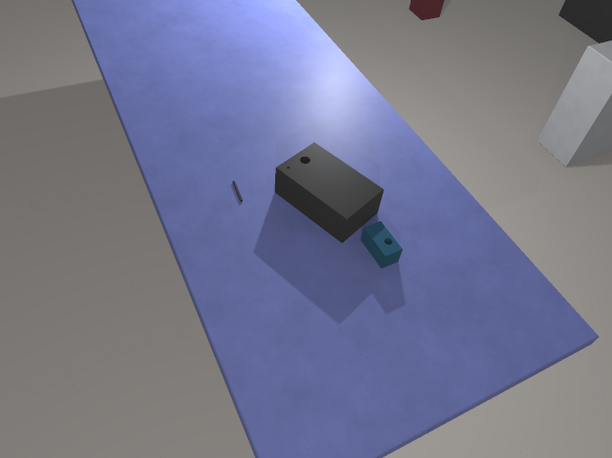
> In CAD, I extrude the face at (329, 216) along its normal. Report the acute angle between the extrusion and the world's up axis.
~90°
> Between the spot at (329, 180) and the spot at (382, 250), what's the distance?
~16 cm
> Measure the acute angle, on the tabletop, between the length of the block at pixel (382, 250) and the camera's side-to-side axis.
~62°
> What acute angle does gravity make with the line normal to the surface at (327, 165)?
~0°
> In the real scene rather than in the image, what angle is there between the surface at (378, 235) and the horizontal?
~1°
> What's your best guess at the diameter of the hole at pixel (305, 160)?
~2 cm
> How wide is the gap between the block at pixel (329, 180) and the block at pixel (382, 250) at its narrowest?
~2 cm
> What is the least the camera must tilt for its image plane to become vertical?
~50°
